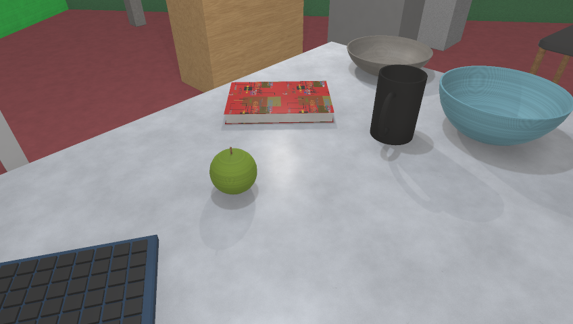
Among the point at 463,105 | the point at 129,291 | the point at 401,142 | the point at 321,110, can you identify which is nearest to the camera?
the point at 129,291

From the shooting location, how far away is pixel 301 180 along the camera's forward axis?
1.701 feet

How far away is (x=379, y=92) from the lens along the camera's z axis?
0.559 m

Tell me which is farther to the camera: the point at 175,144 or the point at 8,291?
the point at 175,144

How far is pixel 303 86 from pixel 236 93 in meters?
0.133

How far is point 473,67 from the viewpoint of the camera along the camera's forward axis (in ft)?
2.122

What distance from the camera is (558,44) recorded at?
57.26 inches

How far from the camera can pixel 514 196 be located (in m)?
0.488

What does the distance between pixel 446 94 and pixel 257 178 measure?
32.4 cm

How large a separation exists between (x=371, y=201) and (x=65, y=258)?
1.216 feet

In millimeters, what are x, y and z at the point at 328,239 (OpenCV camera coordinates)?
(51, 93, 431)

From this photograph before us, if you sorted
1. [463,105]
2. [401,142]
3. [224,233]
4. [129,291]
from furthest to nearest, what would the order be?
[401,142] → [463,105] → [224,233] → [129,291]

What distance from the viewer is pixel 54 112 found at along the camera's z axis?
77.92 inches

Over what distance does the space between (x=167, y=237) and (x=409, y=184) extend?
1.091ft

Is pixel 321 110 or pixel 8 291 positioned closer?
pixel 8 291

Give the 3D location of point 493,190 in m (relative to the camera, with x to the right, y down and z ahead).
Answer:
(0.287, 0.040, 0.498)

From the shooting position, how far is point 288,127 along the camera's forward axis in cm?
63.6

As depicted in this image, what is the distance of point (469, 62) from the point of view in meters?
2.506

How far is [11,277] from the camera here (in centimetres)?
37.5

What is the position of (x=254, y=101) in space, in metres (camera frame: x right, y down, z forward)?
(-0.060, -0.113, 0.671)

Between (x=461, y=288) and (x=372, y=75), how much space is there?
0.543m

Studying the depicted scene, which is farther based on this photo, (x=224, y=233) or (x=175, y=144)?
(x=175, y=144)

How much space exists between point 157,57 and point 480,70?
7.989 ft
